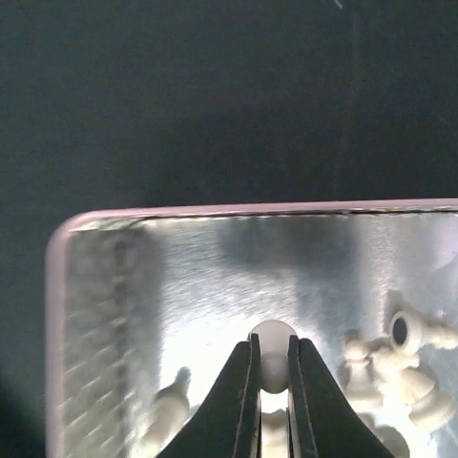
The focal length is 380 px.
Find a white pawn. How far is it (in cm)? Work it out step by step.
Pixel: (364, 398)
Edge pixels: (347, 341), (368, 412)
Span in pixels = sqrt((368 - 347)**2 + (412 - 341)**2) = 74 px
Actual span ~ 2.7 cm
Depth = focal length * actual span / span in pixels = 380 * 2.7 / 74 = 13.9 cm
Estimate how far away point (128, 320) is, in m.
0.152
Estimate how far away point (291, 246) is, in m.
0.148
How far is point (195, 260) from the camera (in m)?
0.151
